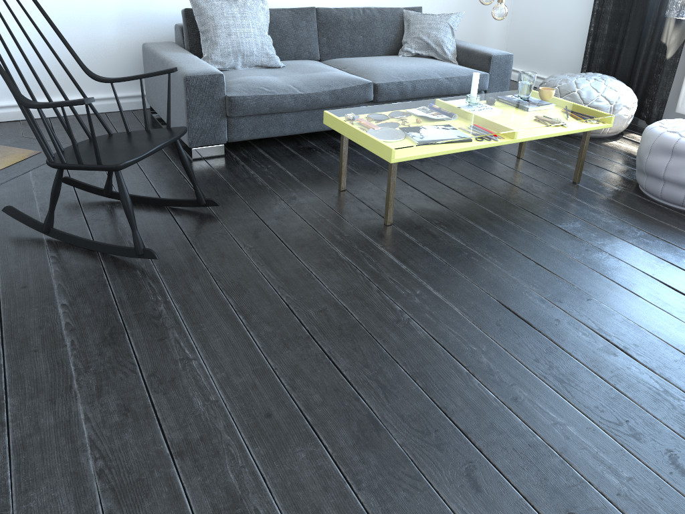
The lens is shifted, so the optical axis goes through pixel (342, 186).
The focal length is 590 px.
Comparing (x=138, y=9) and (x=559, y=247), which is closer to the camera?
(x=559, y=247)

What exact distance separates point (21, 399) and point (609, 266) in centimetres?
214

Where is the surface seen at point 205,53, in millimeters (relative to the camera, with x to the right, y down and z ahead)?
(-840, -819, 3615)

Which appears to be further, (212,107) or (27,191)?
(212,107)

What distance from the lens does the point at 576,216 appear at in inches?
112

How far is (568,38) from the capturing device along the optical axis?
5.05 meters

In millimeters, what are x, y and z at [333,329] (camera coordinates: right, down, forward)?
(-30, 469, 1934)

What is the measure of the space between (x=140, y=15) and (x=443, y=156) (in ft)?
7.31

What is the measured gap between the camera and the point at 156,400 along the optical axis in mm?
1607

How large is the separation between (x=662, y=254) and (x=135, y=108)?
3.36 m

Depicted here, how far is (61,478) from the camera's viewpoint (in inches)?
53.9

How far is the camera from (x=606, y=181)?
330cm

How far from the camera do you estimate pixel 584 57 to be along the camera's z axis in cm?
477

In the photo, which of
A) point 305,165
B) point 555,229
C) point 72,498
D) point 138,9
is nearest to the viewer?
point 72,498

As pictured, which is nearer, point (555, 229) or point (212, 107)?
point (555, 229)

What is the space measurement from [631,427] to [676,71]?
360 centimetres

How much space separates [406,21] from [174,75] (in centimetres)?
199

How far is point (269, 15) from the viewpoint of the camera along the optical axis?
387 centimetres

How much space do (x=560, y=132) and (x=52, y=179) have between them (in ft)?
8.35

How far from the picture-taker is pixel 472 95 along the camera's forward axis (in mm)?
3110

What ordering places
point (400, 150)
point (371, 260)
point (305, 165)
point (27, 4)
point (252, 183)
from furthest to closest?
1. point (27, 4)
2. point (305, 165)
3. point (252, 183)
4. point (400, 150)
5. point (371, 260)

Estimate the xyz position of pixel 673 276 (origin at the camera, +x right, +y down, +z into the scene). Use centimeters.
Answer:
(133, 36, 236)

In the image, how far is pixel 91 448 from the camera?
145cm
